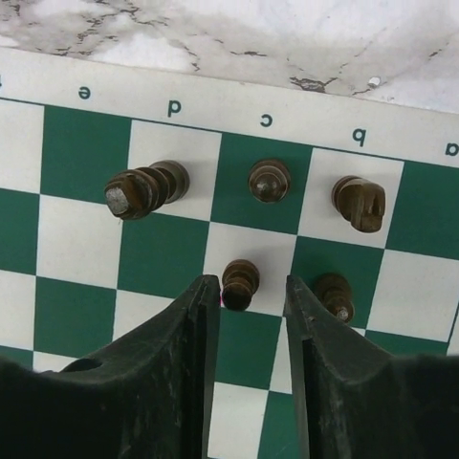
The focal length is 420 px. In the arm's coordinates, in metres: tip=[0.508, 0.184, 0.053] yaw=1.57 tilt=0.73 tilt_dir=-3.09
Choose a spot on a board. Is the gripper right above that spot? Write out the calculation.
Board: pixel (6, 270)
Spot straight below the gripper: (257, 268)
Offset right in the image ≈ -0.114 m
Offset up in the image ≈ -0.002 m
Image right, in the arm's axes = (cos(yaw), sin(yaw)) = (cos(1.57), sin(1.57)) = (0.001, 1.000)
Image up, in the arm's axes = (-sin(yaw), cos(yaw)) = (-1.000, 0.001)
Move = offset right × image right + offset up × image up = -0.114 × (0.001, 1.000) + (-0.002) × (-1.000, 0.001) = (0.002, -0.114) m
Target = tip + move = (0.508, 0.184) + (0.002, -0.114) = (0.510, 0.070) m
Length of the move = √(0.002² + (-0.114)²) = 0.114 m
Lined up (within 0.02 m)? 0.114 ≥ 0.02, so no
